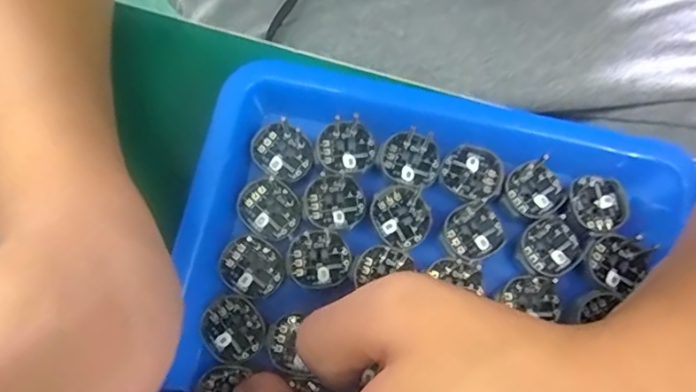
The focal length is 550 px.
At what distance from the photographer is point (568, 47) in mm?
391

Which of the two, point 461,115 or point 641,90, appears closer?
point 461,115

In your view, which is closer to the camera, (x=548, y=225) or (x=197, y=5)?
(x=548, y=225)

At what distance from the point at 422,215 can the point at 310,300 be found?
62mm

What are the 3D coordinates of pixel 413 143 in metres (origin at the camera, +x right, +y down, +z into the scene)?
(0.030, -0.024, 0.253)

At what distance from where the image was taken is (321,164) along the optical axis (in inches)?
9.82

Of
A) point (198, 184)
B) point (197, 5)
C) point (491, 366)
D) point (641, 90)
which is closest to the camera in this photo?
point (491, 366)

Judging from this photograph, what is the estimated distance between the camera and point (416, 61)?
1.321ft

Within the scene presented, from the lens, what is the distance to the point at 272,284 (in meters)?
0.236

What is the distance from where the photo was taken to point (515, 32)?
397mm

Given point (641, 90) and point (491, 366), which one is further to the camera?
point (641, 90)

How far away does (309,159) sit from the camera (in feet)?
0.820

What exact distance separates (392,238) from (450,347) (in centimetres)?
9.2

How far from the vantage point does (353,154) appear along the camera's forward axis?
251 mm

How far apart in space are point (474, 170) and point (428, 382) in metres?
0.124

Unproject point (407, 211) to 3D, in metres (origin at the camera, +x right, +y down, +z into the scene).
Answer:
(0.027, 0.007, 0.245)

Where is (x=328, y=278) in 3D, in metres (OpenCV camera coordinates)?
(-0.008, 0.035, 0.236)

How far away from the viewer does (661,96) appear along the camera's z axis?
14.51 inches

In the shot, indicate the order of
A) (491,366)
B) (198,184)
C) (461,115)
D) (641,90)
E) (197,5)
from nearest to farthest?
(491,366), (198,184), (461,115), (641,90), (197,5)

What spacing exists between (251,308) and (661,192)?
0.618 ft

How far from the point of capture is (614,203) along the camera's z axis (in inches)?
9.75
